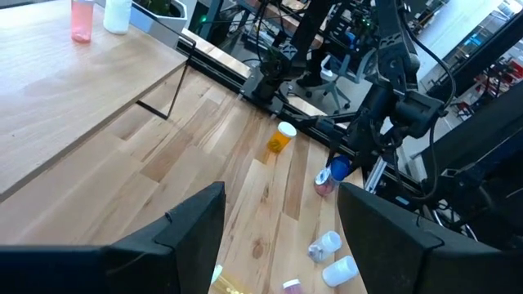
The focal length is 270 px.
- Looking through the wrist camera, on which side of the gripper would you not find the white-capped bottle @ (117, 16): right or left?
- Right
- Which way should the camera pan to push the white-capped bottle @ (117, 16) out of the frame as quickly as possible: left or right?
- Right
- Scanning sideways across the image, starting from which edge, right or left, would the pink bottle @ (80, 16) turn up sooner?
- Left
